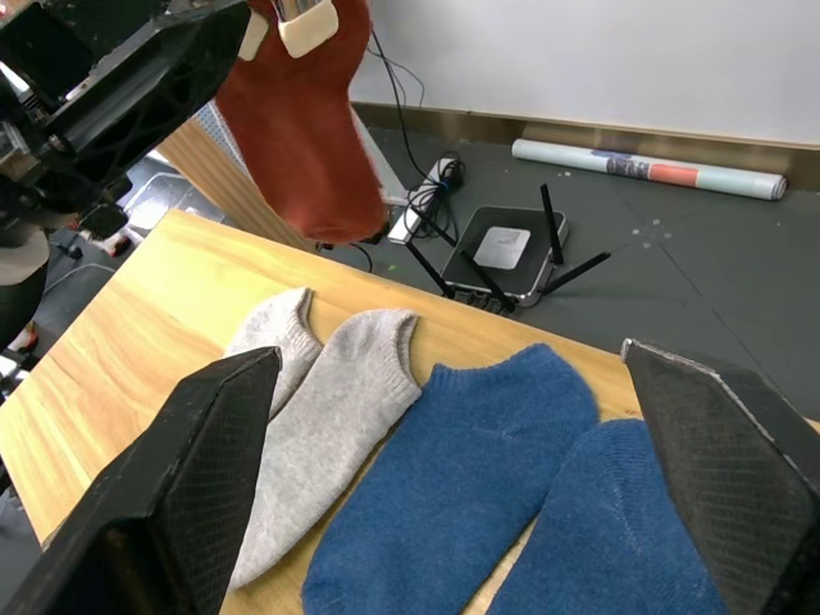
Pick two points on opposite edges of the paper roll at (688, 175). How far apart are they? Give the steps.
True size ≈ 60.8 cm
Opposite edges: (512, 151), (786, 189)
Size in pixels = √((786 − 512)² + (189 − 151)²) = 277 px
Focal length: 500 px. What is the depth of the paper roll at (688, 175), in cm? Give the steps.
Distance from the camera = focal length × true size ÷ size in pixels = 500 × 60.8 ÷ 277 = 109.7 cm
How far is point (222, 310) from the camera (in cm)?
44.4
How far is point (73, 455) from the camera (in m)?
0.433
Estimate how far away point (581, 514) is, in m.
0.228
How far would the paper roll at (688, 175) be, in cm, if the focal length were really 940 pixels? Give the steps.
Distance from the camera = focal length × true size ÷ size in pixels = 940 × 60.8 ÷ 277 = 206.3 cm
